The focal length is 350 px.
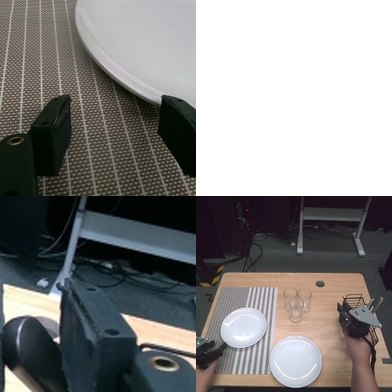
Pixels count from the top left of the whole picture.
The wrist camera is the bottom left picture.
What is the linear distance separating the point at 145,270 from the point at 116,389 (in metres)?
2.198

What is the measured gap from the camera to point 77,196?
1953 mm

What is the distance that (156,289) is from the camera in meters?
2.092

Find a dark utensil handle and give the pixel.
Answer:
(42, 362)

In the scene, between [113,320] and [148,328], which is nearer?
[113,320]

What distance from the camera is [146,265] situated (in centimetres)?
224.9

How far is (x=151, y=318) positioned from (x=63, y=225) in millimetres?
722

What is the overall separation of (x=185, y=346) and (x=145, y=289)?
1.561 metres

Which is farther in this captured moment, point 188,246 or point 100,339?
point 188,246

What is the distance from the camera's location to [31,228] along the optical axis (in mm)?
1700

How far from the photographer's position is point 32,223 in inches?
66.41

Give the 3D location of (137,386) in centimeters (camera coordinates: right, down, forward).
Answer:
(0.7, 1.8, 7.3)

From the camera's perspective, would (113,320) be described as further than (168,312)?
No

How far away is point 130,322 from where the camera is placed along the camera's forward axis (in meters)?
0.523

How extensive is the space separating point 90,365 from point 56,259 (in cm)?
203.8

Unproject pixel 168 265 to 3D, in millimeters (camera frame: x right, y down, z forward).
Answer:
(388, -164, 2230)

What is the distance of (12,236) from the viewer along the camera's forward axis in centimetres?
182.2

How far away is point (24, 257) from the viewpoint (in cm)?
177.8
